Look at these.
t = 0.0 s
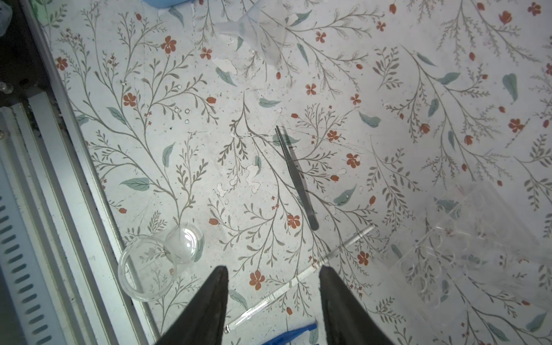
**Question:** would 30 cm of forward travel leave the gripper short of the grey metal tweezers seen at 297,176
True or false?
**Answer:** False.

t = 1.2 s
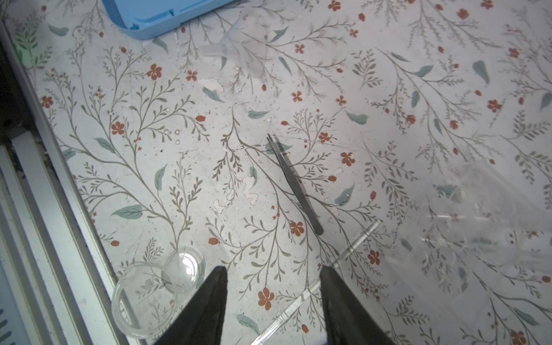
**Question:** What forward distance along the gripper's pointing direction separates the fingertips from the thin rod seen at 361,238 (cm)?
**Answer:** 9.1 cm.

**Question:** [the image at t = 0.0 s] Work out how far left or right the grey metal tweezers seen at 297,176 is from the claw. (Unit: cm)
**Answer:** 2.9 cm right.

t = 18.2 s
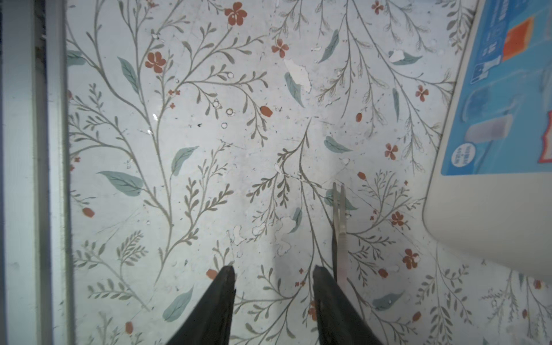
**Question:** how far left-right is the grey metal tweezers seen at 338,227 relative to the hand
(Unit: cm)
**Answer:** 5.8 cm right.

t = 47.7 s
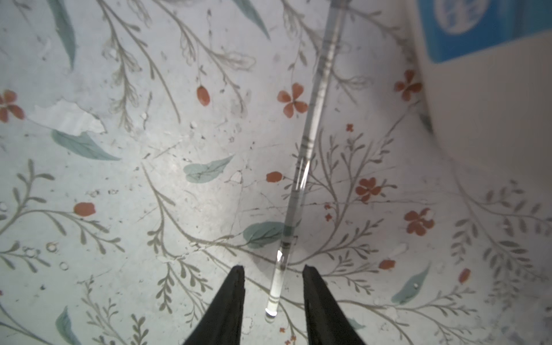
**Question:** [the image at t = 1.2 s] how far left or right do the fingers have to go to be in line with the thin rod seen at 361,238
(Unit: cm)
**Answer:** 9.6 cm right.

